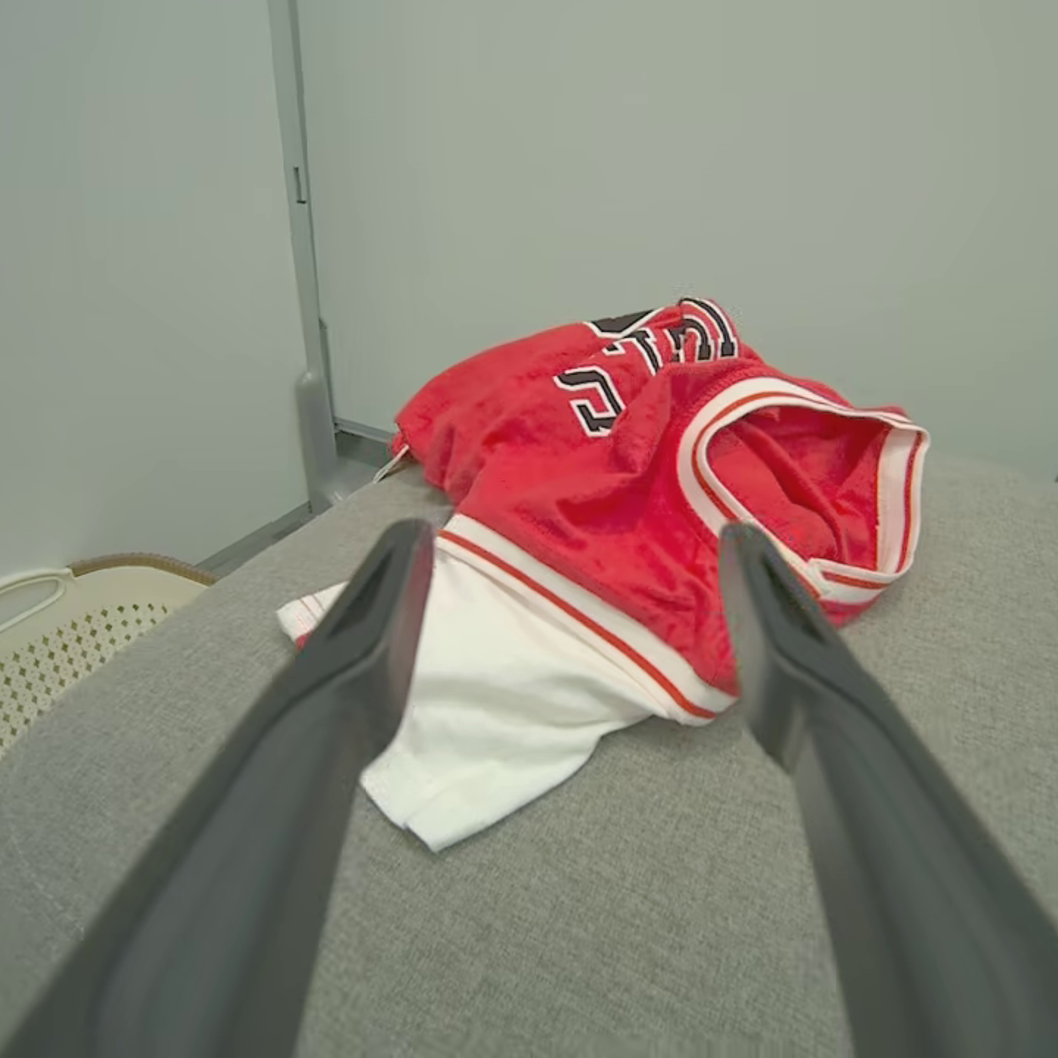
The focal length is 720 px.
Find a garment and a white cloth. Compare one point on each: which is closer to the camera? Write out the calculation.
Garment: pixel (616, 435), depth ≈ 29.3 cm
White cloth: pixel (517, 692), depth ≈ 24.0 cm
Comparison: 24.0 < 29.3
Closer to the camera: white cloth
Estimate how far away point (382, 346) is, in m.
1.030
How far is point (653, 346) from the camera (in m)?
0.325
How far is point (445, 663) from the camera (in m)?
0.243
